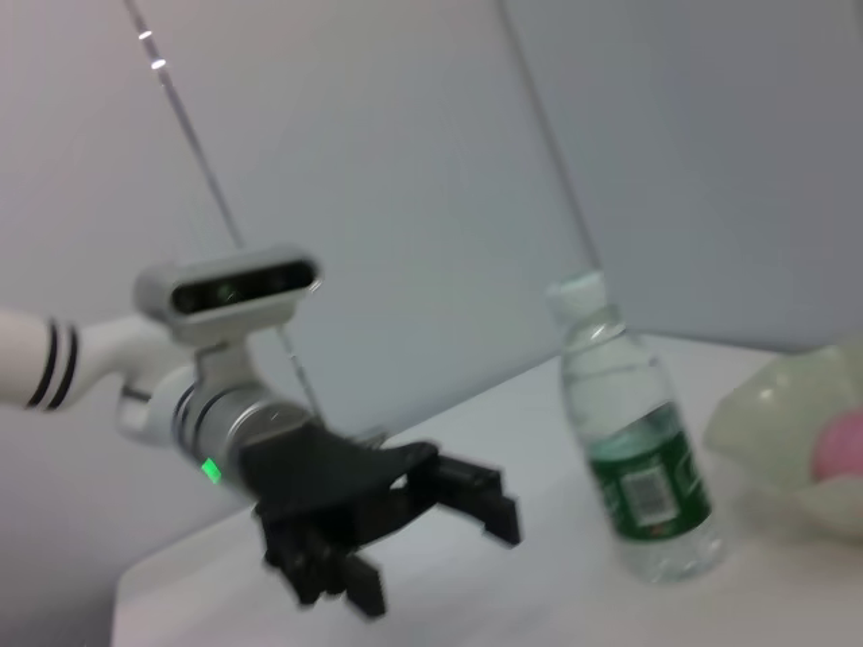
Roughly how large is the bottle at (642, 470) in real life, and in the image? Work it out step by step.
Physical span ≈ 17.7 cm
Edge pixels: (577, 277), (679, 579)
Span in pixels = √((679 − 577)² + (579 − 277)²) = 319 px
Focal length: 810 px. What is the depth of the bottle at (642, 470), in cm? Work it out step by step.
Distance from the camera = focal length × physical span ÷ span in pixels = 810 × 17.7 ÷ 319 = 44.9 cm
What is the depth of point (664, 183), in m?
0.762
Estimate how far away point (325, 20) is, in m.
0.809
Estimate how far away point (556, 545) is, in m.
0.540
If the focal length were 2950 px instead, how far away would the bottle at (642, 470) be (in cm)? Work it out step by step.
Distance from the camera = focal length × physical span ÷ span in pixels = 2950 × 17.7 ÷ 319 = 163.7 cm
